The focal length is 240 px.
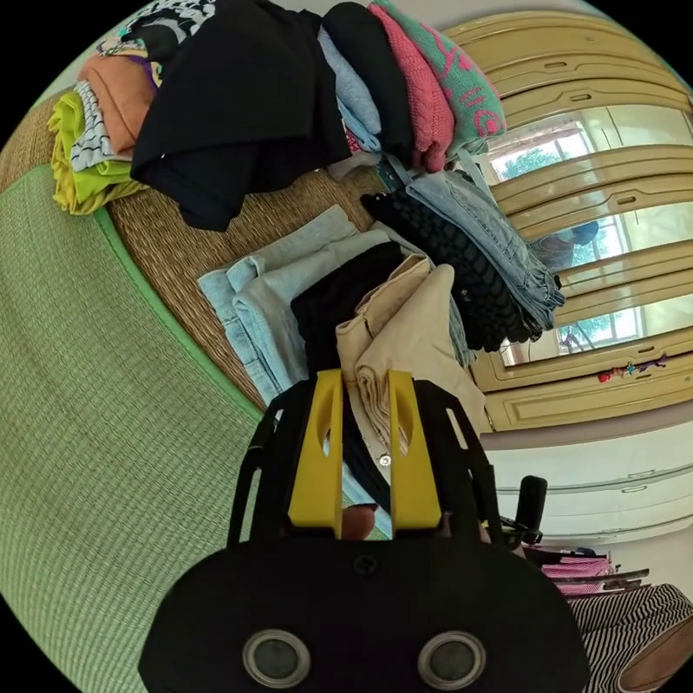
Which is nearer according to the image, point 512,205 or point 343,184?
point 343,184

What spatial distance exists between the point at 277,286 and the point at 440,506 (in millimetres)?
295

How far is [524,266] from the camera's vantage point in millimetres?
530

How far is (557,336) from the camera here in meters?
1.12

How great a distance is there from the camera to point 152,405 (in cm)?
22.2

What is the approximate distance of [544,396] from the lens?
1307mm

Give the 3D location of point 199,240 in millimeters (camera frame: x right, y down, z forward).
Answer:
(-221, -164, 315)

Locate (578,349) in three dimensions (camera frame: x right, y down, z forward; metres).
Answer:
(1.387, -0.042, 1.048)

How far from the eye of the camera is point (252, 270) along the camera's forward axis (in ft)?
0.96

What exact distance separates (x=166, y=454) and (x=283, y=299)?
0.23 meters

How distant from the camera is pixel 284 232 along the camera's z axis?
0.43 meters

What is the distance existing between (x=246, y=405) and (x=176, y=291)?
179mm

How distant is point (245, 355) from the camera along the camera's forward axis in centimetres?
30.4

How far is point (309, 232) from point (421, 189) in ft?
1.03

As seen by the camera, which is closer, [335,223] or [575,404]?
[335,223]

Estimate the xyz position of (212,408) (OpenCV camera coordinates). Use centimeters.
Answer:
(-16.8, 7.2, 27.0)

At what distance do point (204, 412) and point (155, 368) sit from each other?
0.262ft

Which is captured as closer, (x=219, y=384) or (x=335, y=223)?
(x=219, y=384)

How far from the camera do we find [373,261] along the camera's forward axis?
15.56 inches

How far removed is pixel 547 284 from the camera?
1.829 feet

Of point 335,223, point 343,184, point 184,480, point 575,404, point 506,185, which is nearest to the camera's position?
point 184,480

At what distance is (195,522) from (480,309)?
78.9 cm

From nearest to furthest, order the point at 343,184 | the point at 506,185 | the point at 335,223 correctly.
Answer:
the point at 335,223
the point at 343,184
the point at 506,185
